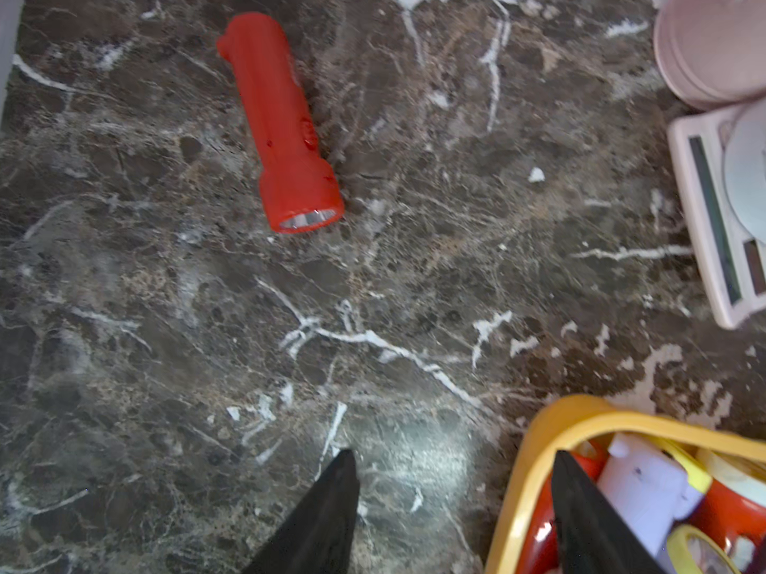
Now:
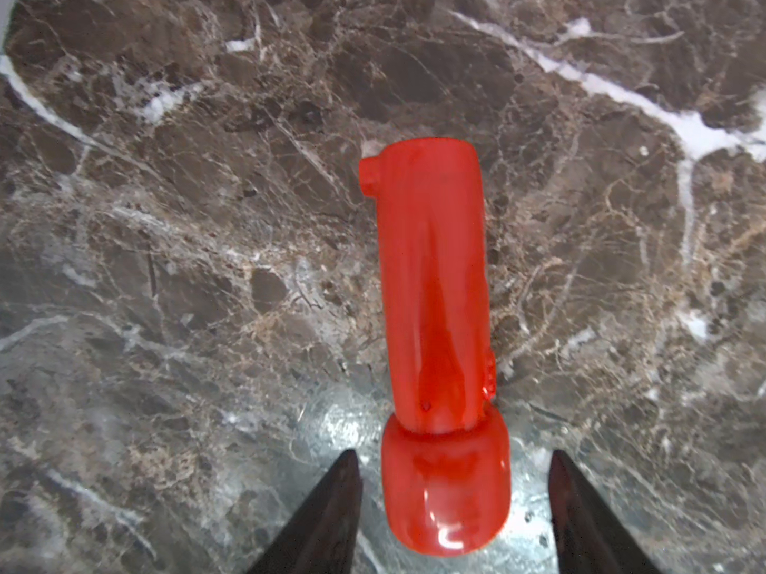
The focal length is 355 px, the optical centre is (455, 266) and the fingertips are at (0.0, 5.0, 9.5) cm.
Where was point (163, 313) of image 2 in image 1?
[130, 180]
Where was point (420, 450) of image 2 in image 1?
[274, 171]
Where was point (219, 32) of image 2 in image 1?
[136, 10]
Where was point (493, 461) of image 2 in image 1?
[320, 173]
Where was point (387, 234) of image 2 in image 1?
[236, 70]
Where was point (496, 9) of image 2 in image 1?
out of view
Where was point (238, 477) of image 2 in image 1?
[195, 275]
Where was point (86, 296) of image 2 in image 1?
[81, 183]
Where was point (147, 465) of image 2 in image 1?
[135, 285]
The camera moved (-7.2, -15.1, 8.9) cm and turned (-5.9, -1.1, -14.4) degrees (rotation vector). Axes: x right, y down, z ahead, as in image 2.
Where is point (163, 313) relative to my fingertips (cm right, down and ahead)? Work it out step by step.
Same point in image 1: (130, 180)
Lens distortion: small
With the camera's turn undone = (130, 180) rotated by (5.9, 1.1, 14.4) degrees = (166, 62)
Parallax in y = 62 − 313 = -251 px
Pixels from centre = 62 − 266 = -204 px
Depth = (focal length × move down − pixels from centre × move ahead) ÷ parallax = (355 × (-15.1) − (-204) × 8.9) ÷ (-251) = (-5360.5 − (-1815.6)) ÷ (-251) = -3544.9 ÷ (-251) = 14.1 cm
Right of the camera ≈ -11.6 cm
Down from the camera ≈ 1.7 cm
From the fingertips = (right, down, depth) − fingertips = (-11.6, 1.7, 14.1) − (0.0, 5.0, 9.5) = (-11.6, -3.3, 4.6) cm
Between the fingers? no
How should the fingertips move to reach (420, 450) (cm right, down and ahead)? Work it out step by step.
Same point in image 1: (274, 171)
Lens distortion: small
With the camera's turn undone = (274, 171) rotated by (5.9, 1.1, 14.4) degrees = (310, 89)
Parallax in y = 89 − 450 = -361 px
Pixels from centre = 89 − 266 = -177 px
Depth = (focal length × move down − pixels from centre × move ahead) ÷ parallax = (355 × (-15.1) − (-177) × 8.9) ÷ (-361) = (-5360.5 − (-1575.3)) ÷ (-361) = -3785.2 ÷ (-361) = 10.5 cm
Right of the camera ≈ -1.0 cm
Down from the camera ≈ 5.1 cm
From the fingertips = (right, down, depth) − fingertips = (-1.0, 5.1, 10.5) − (0.0, 5.0, 9.5) = (-1.0, 0.1, 1.0) cm
Between the fingers? maybe
